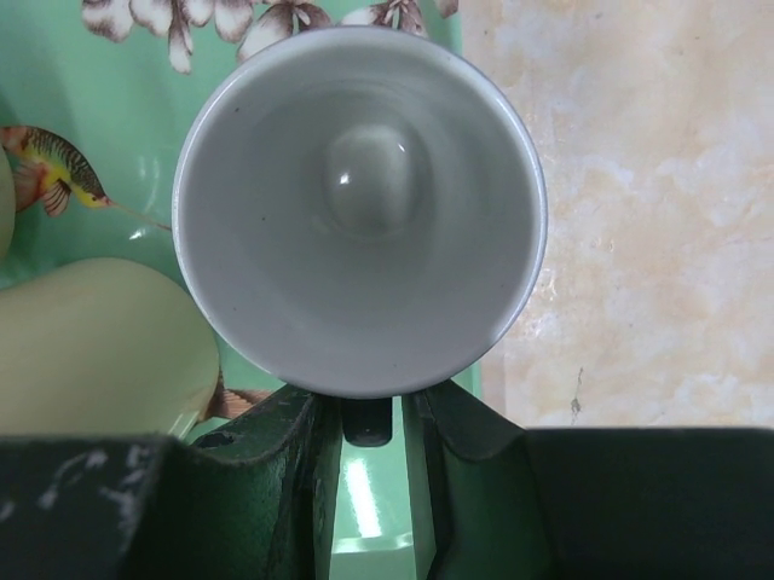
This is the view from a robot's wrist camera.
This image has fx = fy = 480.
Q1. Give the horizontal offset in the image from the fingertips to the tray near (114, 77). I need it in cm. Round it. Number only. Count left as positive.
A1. 9

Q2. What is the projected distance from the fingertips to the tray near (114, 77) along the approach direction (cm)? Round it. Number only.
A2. 8

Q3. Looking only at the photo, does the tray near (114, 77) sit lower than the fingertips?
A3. no

